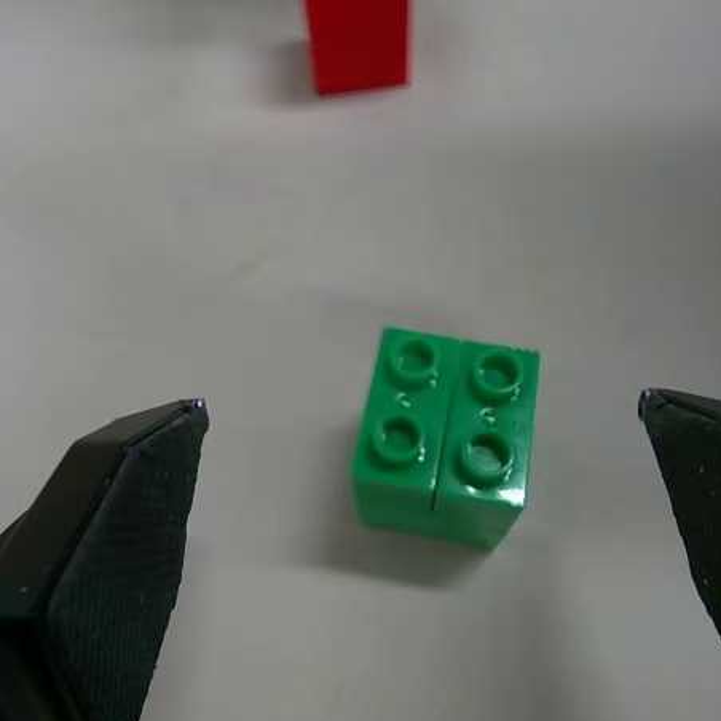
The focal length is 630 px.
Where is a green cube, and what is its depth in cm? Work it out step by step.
Location: (445, 431)
Opposite edges: (429, 537), (462, 340)
Size in pixels = √((462 - 429)² + (537 - 340)²) = 200 px
Real size ≈ 4.1 cm
Depth = focal length × real size / size in pixels = 630 × 4.1 / 200 = 12.9 cm
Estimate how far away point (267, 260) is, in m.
0.169
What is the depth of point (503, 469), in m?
0.111
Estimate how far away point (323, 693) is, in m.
0.121
